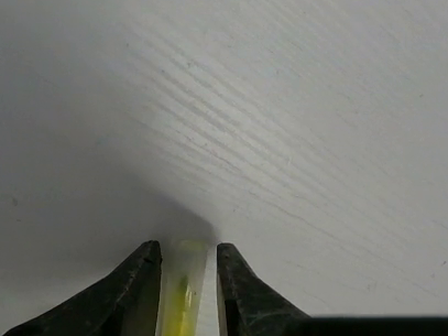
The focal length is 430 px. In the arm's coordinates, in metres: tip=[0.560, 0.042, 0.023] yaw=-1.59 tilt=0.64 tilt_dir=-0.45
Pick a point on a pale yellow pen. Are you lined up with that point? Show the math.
Pale yellow pen: pixel (179, 321)
Where the gripper would land if lowered straight down: (185, 249)
Offset right in the image ≈ -0.002 m
Offset up in the image ≈ -0.028 m
Image right, in the arm's axes = (cos(yaw), sin(yaw)) = (cos(-1.59), sin(-1.59)) = (-0.019, -1.000)
Image up, in the arm's axes = (-sin(yaw), cos(yaw)) = (1.000, -0.019)
Move = offset right · image right + offset up · image up = -0.002 · (-0.019, -1.000) + (-0.028) · (1.000, -0.019) = (-0.028, 0.003) m
Goal = tip + move = (0.560, 0.042) + (-0.028, 0.003) = (0.532, 0.045) m
Length of the move = √((-0.028)² + 0.003²) = 0.028 m
Lined up (within 0.02 m)? 0.028 ≥ 0.02, so no
